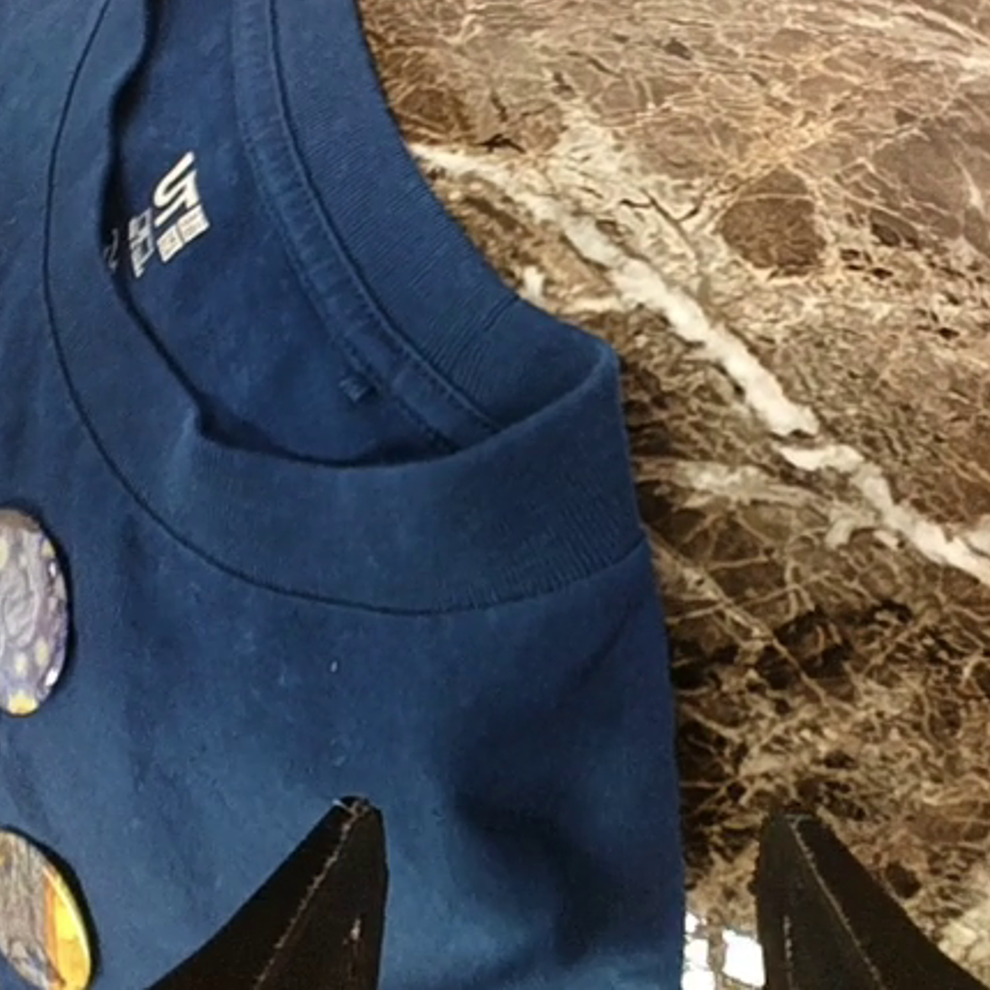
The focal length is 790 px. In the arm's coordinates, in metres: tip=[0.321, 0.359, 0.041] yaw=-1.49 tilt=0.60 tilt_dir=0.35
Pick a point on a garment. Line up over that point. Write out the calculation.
Garment: pixel (185, 321)
Going straight down, the gripper lands at: (594, 802)
Offset right in the image ≈ -0.076 m
Offset up in the image ≈ 0.078 m
Image right, in the arm's axes = (cos(yaw), sin(yaw)) = (cos(-1.49), sin(-1.49)) = (0.081, -0.997)
Image up, in the arm's axes = (-sin(yaw), cos(yaw)) = (0.997, 0.081)
Move = offset right × image right + offset up × image up = -0.076 × (0.081, -0.997) + 0.078 × (0.997, 0.081) = (0.072, 0.082) m
Goal = tip + move = (0.321, 0.359) + (0.072, 0.082) = (0.393, 0.441) m
Length of the move = √(0.072² + 0.082²) = 0.109 m
Lined up to begin with (within 0.02 m)? 0.109 ≥ 0.02, so no
